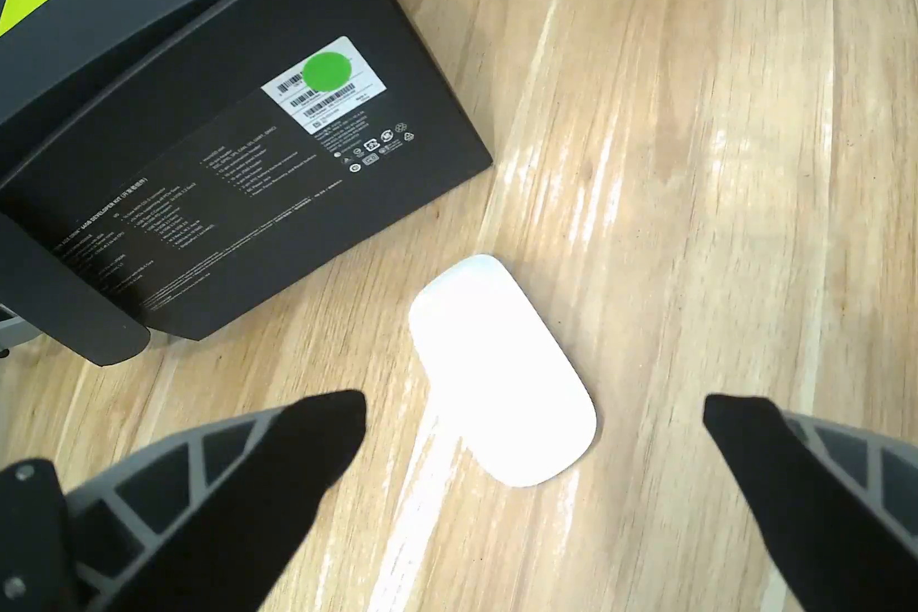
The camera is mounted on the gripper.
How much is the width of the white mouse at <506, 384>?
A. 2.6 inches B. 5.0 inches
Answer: A
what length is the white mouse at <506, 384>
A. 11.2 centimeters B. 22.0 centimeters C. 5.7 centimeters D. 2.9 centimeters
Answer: A
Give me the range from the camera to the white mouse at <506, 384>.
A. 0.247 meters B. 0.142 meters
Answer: A
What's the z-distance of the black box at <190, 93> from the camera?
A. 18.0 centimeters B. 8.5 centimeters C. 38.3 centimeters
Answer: A
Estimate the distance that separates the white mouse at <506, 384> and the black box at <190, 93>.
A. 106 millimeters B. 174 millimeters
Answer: B
